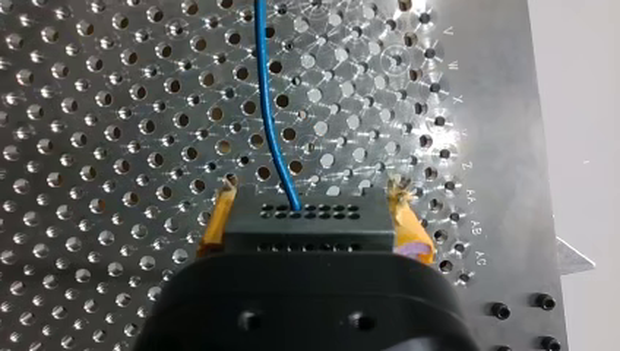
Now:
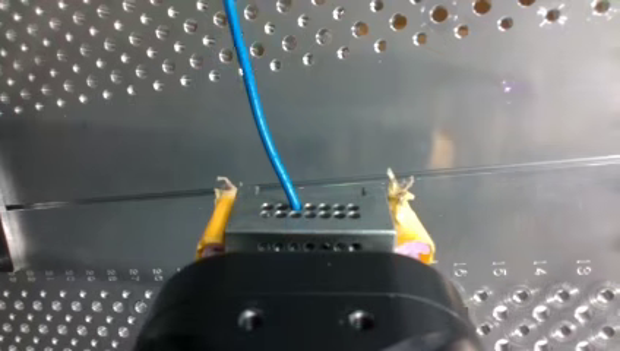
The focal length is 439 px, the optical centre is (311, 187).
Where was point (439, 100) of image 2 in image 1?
out of view
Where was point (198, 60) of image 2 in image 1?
out of view
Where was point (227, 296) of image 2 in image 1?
on the gripper
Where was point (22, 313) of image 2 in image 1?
out of view
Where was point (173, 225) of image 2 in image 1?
out of view
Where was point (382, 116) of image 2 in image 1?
out of view
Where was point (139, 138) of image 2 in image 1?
out of view
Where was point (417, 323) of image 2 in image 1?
on the gripper
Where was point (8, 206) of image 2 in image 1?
out of view
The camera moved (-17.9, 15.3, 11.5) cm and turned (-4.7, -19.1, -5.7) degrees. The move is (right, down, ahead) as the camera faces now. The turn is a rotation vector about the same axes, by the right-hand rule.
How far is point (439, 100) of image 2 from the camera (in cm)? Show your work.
Match in image 1: out of view, so can't triangulate
Estimated depth ≈ 24.9 cm
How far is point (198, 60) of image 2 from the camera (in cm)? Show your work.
Match in image 1: out of view, so can't triangulate
Estimated depth ≈ 27.5 cm
